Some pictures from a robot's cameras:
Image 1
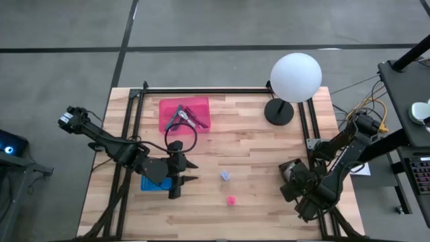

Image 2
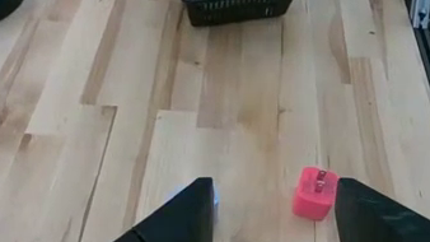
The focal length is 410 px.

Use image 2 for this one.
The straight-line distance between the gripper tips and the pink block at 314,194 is 27.1 cm.
